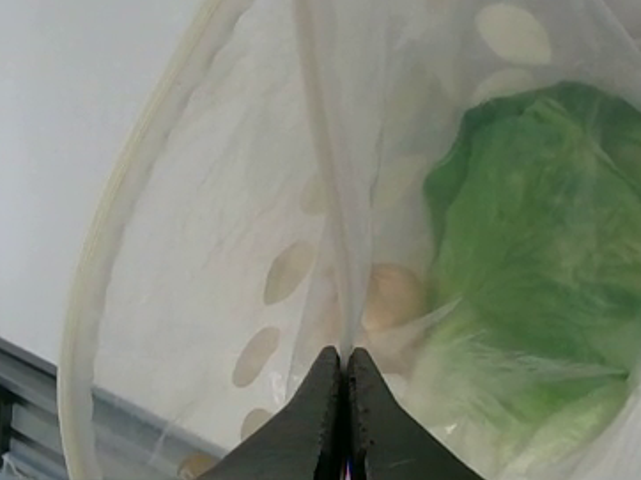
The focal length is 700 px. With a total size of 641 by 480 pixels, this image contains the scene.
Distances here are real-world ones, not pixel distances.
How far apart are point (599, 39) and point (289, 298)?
0.197 metres

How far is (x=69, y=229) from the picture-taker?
0.462 m

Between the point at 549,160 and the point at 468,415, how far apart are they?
0.351 feet

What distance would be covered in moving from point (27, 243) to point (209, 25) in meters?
0.206

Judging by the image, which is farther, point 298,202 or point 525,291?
point 298,202

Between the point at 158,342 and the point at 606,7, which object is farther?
the point at 158,342

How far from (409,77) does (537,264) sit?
0.111 meters

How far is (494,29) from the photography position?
0.290 m

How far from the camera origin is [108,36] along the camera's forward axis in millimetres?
427

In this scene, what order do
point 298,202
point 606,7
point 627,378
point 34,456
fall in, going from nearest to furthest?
point 627,378 → point 606,7 → point 298,202 → point 34,456

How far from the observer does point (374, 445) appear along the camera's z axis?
0.329 feet

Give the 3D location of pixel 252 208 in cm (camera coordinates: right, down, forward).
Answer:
(-3.7, -1.7, 38.4)

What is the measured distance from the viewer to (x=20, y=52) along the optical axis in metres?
0.459

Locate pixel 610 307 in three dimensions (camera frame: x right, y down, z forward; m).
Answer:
(0.098, 0.023, 0.229)

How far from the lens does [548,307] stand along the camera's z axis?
0.800ft

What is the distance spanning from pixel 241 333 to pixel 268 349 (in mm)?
18

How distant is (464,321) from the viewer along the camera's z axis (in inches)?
10.67

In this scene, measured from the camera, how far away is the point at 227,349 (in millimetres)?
398

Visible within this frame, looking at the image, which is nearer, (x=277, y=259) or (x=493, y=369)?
(x=493, y=369)

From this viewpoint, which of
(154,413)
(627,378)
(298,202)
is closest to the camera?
(627,378)

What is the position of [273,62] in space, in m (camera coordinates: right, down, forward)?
(-0.024, -0.090, 0.369)

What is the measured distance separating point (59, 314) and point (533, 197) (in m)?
0.350

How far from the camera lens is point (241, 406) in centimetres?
40.2
